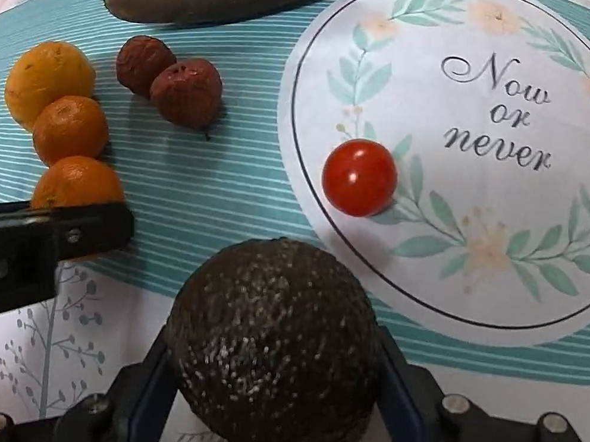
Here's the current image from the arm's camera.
Which of the small orange fruit at pixel (69, 127) and the red tomato at pixel (360, 175) is at the front, depth-wise?
Answer:
The red tomato, I think.
Give me the depth of the avocado at pixel (271, 328).
Answer:
The avocado at pixel (271, 328) sits about 7.9 centimeters away.
will need to grip the red tomato at pixel (360, 175), how wide is it
Answer:
It measures about 2.6 centimeters.
